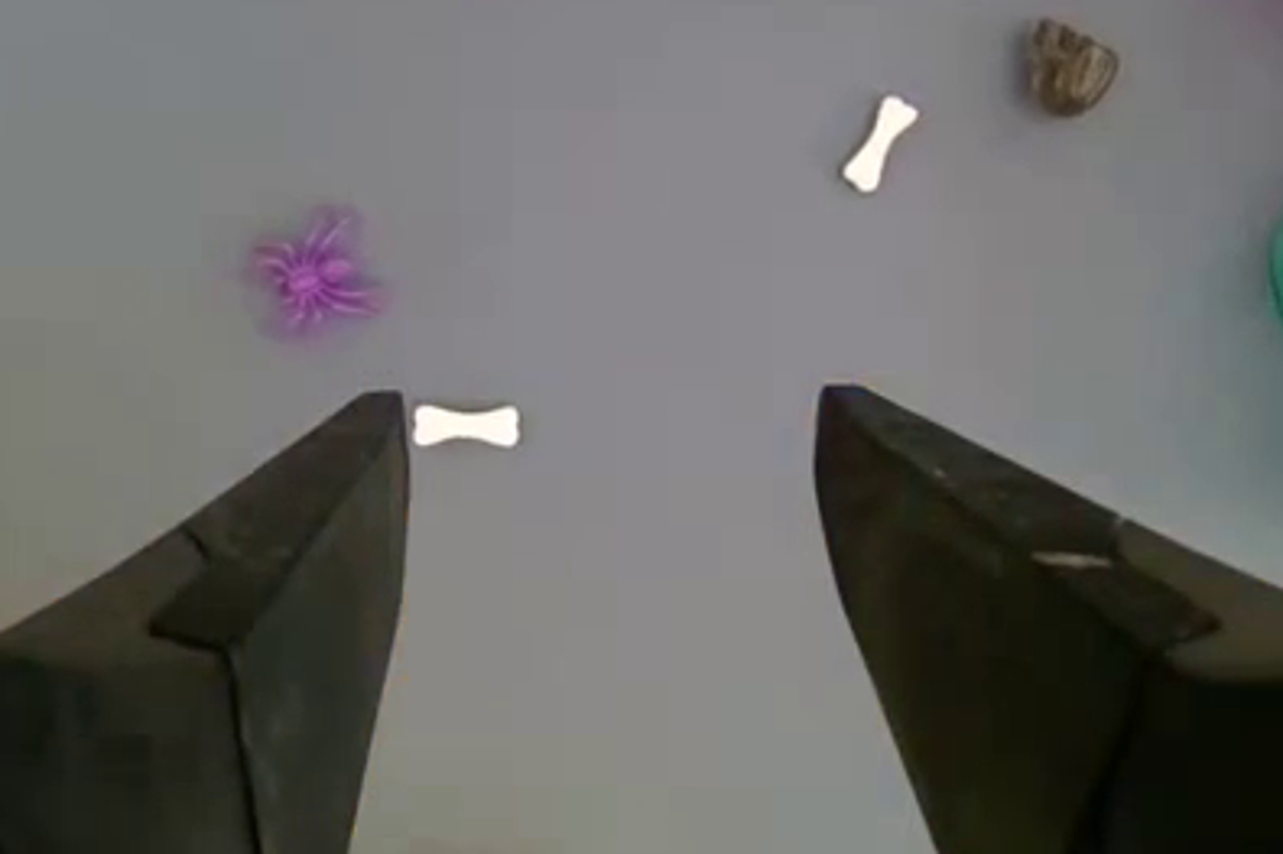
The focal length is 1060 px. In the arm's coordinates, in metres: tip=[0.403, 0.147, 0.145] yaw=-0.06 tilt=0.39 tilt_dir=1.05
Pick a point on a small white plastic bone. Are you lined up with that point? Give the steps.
Small white plastic bone: pixel (462, 427)
Where the gripper would land: (448, 346)
Gap right in the image ≈ 0.003 m
Gap up in the image ≈ -0.019 m
Image right, in the arm's axes = (cos(yaw), sin(yaw)) = (cos(-0.06), sin(-0.06)) = (0.998, -0.060)
Image up, in the arm's axes = (-sin(yaw), cos(yaw)) = (0.060, 0.998)
Move = gap right × image right + gap up × image up = 0.003 × (0.998, -0.060) + (-0.019) × (0.060, 0.998) = (0.002, -0.019) m
Target = tip + move = (0.403, 0.147) + (0.002, -0.019) = (0.405, 0.128) m
Length of the move = √(0.002² + (-0.019)²) = 0.019 m
Lined up (within 0.02 m)? 0.019 < 0.02, so yes
